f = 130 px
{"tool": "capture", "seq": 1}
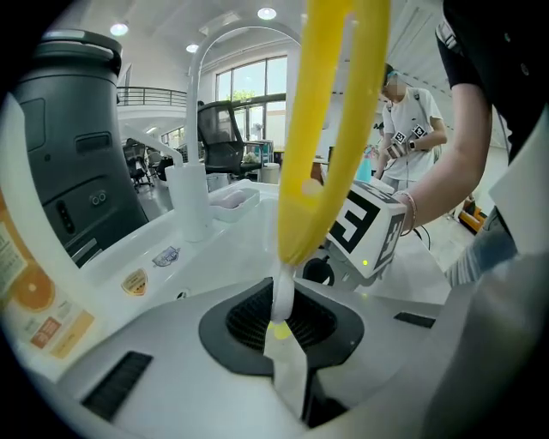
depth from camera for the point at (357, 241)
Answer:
3.9 in
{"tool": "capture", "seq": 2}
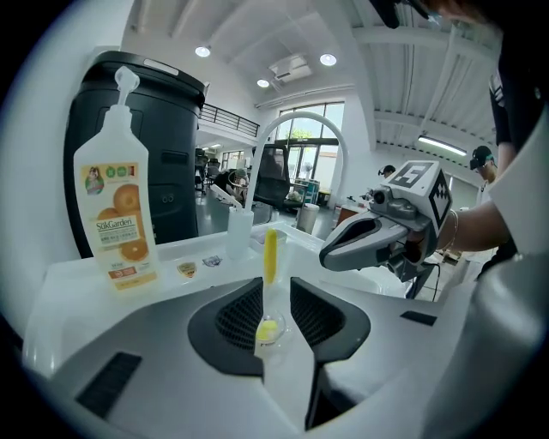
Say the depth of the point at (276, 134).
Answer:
225.4 in
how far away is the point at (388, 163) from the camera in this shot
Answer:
124.8 in
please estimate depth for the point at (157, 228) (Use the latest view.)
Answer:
15.8 in
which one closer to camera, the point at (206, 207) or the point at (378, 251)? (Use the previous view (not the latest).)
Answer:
the point at (378, 251)
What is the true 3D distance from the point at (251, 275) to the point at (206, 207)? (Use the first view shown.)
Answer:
7.5 in
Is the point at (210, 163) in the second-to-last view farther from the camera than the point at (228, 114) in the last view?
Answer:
no
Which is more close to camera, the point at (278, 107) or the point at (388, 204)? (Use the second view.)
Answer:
the point at (388, 204)
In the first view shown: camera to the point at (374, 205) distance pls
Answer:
3.5 in
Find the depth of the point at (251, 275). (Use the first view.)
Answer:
11.1 in
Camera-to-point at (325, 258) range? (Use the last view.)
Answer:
5.4 in
